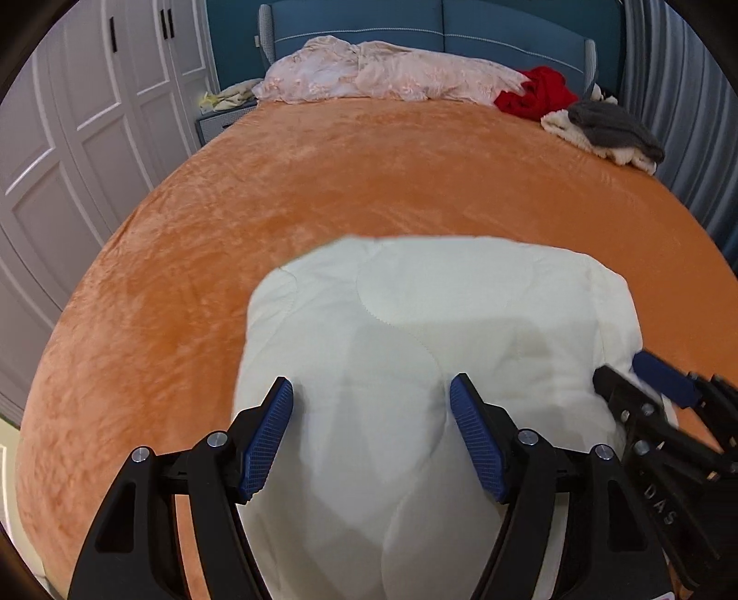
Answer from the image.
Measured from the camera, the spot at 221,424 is 7.4 inches away.
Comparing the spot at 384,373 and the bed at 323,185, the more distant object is the bed at 323,185.
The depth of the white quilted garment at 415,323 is 5.3 inches.
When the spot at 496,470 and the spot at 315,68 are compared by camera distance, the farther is the spot at 315,68.
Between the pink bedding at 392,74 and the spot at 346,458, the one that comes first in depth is the spot at 346,458.
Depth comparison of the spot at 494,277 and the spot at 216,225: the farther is the spot at 216,225.
